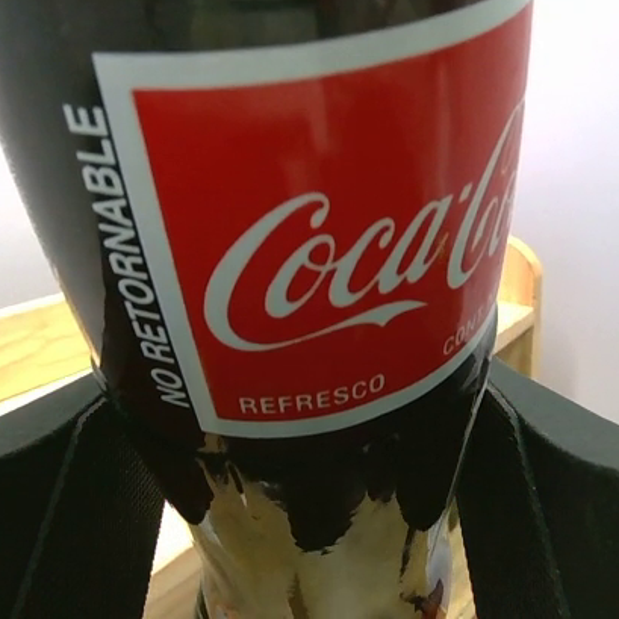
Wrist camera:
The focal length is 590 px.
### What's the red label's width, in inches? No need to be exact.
Approximately 2 inches.

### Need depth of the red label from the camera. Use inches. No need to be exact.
Approximately 2 inches.

